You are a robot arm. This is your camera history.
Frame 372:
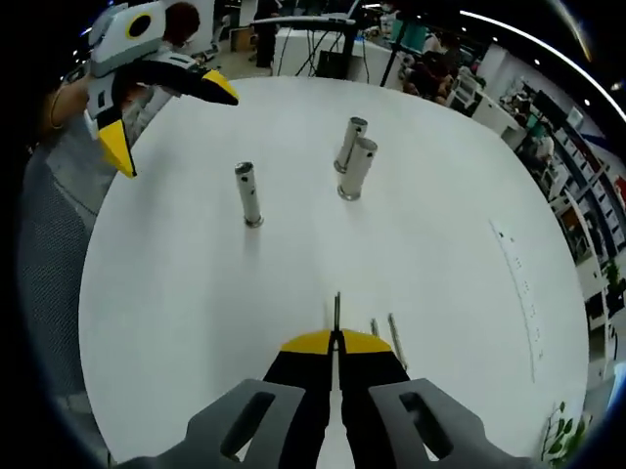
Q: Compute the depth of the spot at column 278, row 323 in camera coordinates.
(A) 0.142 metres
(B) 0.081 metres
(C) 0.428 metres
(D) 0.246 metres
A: A
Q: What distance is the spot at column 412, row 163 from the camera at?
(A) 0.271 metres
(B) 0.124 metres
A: A
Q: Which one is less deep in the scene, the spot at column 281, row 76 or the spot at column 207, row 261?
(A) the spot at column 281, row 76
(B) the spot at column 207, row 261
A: B
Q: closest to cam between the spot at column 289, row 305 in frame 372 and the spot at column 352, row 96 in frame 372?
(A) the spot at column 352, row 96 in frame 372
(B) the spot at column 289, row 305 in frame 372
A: B
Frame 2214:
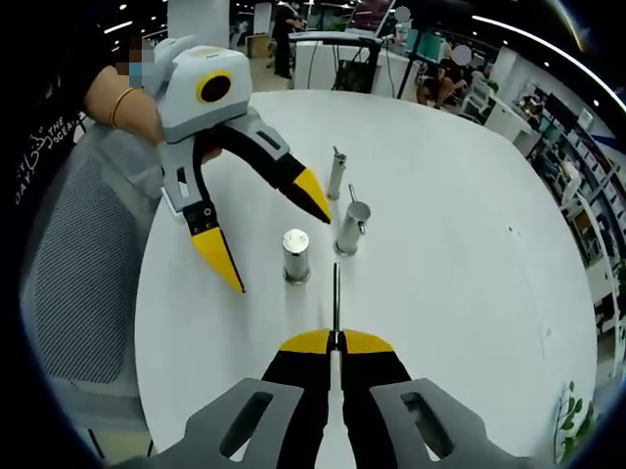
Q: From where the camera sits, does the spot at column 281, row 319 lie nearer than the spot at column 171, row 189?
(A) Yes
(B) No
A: B
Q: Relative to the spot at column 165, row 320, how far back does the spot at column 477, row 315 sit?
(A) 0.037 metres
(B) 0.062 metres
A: A
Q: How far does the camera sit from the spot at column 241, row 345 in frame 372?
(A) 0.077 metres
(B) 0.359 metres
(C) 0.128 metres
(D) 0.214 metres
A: C
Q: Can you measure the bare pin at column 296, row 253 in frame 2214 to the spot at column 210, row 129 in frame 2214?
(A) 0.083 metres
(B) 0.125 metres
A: B
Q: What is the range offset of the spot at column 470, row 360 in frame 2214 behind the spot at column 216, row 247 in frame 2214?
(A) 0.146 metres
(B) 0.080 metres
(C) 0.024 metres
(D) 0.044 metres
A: D
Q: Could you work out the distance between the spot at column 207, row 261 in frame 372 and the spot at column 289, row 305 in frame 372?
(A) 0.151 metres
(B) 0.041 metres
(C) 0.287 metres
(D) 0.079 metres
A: D
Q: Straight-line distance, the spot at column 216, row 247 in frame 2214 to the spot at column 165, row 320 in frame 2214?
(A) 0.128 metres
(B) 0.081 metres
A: A
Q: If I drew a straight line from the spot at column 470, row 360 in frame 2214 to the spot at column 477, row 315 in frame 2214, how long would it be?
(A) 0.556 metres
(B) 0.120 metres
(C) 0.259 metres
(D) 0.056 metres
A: D
